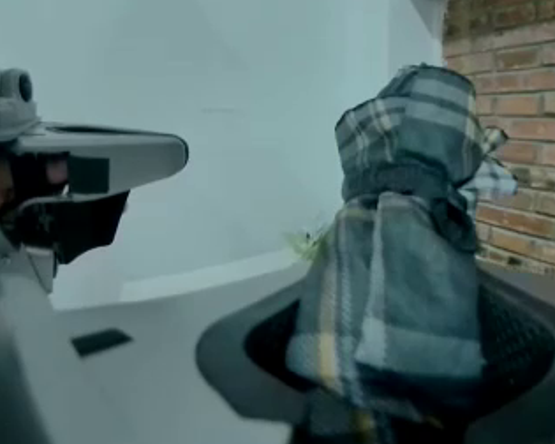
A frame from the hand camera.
[request] is the point at 242,106 more distant from the lens than the point at 441,92
Write 1 for yes and 0 for no.
[reply] 1
[request] Camera-to-point at 284,194 range? (in centimeters)
[reply] 71.8
[request] Please give distance of the point at 462,85 from the point at 536,148. (in centimeters)
[reply] 56.6
